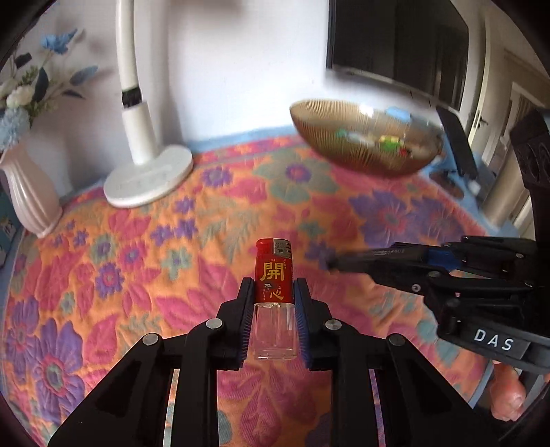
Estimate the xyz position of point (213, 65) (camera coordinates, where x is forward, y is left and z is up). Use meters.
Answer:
(0.302, 0.112, 0.314)

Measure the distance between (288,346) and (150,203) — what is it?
9.47 inches

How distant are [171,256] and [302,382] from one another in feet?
0.514

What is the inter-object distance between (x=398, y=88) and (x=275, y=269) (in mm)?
778

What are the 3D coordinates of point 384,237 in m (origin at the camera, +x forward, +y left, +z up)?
(0.208, -0.123, -0.008)

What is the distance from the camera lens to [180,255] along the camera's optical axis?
0.612 feet

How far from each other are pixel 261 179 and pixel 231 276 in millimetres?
149

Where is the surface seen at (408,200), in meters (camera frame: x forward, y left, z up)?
(0.257, -0.195, 0.042)

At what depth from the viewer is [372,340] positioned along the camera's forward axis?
69 millimetres

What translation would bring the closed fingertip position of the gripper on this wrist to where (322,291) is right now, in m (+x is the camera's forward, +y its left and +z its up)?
(0.035, -0.042, -0.016)

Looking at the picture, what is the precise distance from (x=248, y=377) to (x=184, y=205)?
0.197 m

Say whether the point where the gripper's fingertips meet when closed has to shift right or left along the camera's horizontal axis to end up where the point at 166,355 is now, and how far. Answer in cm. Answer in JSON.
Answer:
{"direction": "left", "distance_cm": 4.0}

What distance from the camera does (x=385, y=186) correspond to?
27.7 cm

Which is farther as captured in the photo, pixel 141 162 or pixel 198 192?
pixel 141 162

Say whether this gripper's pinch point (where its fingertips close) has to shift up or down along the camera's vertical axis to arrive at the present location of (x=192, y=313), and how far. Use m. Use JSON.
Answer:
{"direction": "down", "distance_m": 0.031}

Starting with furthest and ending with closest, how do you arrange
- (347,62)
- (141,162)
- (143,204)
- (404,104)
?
(404,104)
(347,62)
(141,162)
(143,204)

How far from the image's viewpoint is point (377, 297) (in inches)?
6.28

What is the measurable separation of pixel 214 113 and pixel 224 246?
0.319 meters

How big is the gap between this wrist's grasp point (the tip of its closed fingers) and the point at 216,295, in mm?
57

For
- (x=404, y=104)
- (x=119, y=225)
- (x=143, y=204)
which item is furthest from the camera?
(x=404, y=104)

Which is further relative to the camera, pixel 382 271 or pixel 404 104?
pixel 404 104

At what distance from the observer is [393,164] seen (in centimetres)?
23.1

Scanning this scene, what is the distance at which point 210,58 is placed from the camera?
0.946 feet

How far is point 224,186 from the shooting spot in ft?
0.869

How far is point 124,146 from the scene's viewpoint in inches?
12.53

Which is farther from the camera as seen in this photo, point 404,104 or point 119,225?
point 404,104

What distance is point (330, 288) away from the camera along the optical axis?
0.167 metres
